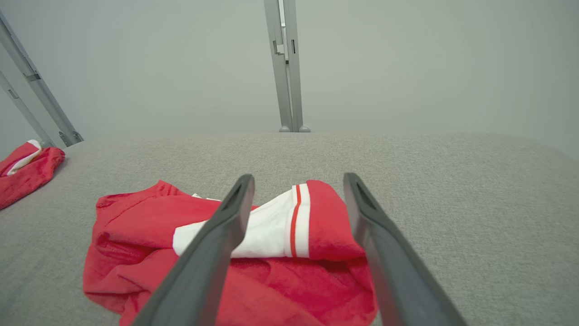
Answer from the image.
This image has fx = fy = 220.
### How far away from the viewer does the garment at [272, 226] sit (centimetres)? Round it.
It's 18 cm away.

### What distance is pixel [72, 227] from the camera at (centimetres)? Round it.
It's 28 cm away.

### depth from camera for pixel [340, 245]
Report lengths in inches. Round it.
The camera is 6 in from pixel [340, 245].

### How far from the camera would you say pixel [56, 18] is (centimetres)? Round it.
Maybe 71 cm.

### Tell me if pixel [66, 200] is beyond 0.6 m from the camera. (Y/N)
N

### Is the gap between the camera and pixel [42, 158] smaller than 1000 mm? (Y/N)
Y

